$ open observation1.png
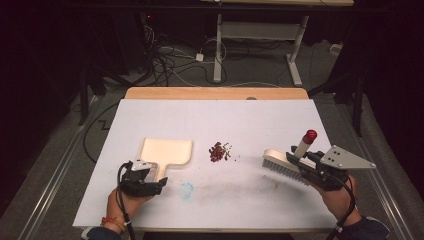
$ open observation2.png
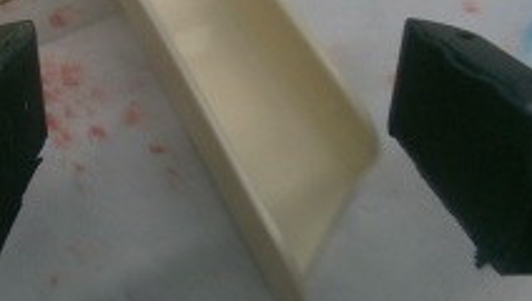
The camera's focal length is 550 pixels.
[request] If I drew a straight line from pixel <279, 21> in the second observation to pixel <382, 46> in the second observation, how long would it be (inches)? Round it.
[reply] 1 in
